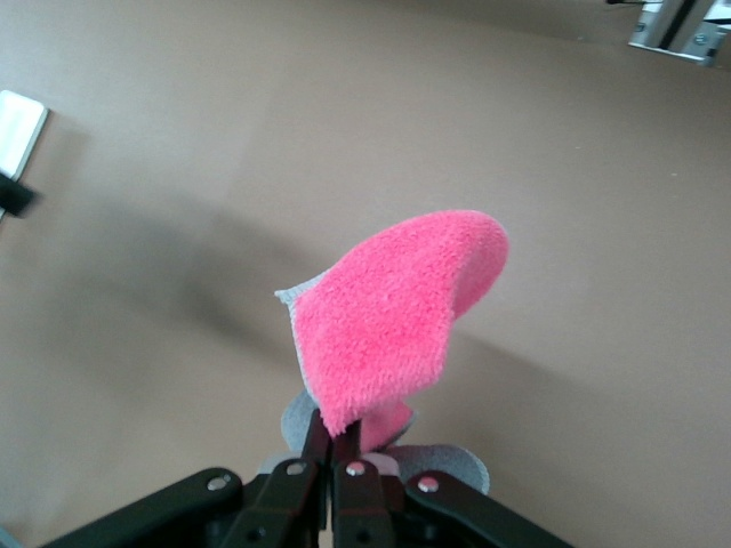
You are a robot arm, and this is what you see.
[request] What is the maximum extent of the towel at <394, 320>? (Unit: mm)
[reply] 93 mm
